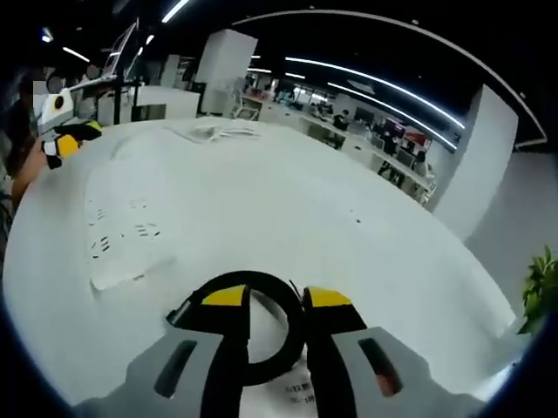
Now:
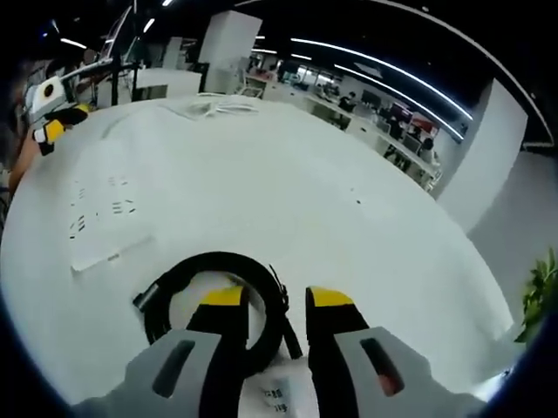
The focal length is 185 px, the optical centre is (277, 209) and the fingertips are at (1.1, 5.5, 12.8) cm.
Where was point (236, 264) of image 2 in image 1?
[259, 281]
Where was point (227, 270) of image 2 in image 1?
[251, 287]
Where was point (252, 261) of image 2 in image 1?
[275, 279]
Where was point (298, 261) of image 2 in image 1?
[311, 276]
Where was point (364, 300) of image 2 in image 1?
[370, 308]
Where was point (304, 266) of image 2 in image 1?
[317, 280]
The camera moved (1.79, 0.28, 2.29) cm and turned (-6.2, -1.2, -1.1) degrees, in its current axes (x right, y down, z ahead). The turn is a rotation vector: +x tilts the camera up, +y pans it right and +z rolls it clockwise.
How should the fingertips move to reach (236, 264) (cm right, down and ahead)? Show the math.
In image 1: (259, 281)
Lens distortion: small
Without the rotation = (259, 281) rotated by (6.2, 1.2, 1.1) degrees = (262, 258)
Shift in x = 262 - 236 = 26 px
Pixels from centre = 262 - 277 = -15 px
Depth = (focal length × move right - pixels from centre × move ahead) / shift = (185 × 1.79 - (-15) × 2.29) / 26 = (331.15 - (-34.35)) / 26 = 365.5 / 26 = 14.1 cm
Right of the camera ≈ -3.2 cm
Down from the camera ≈ 4.4 cm
Offset = (right, down, depth) - fingertips = (-3.2, 4.4, 14.1) - (1.1, 5.5, 12.8) = (-4.3, -1.1, 1.3) cm
Between the fingers? maybe
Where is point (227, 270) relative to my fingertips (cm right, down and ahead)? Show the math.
In image 1: (251, 287)
Lens distortion: small
Without the rotation = (251, 287) rotated by (6.2, 1.2, 1.1) degrees = (255, 264)
Shift in x = 255 - 227 = 28 px
Pixels from centre = 255 - 277 = -22 px
Depth = (focal length × move right - pixels from centre × move ahead) / shift = (185 × 1.79 - (-22) × 2.29) / 28 = (331.15 - (-50.38)) / 28 = 381.53 / 28 = 13.6 cm
Right of the camera ≈ -3.9 cm
Down from the camera ≈ 4.8 cm
Offset = (right, down, depth) - fingertips = (-3.9, 4.8, 13.6) - (1.1, 5.5, 12.8) = (-5.0, -0.7, 0.8) cm
Between the fingers? no
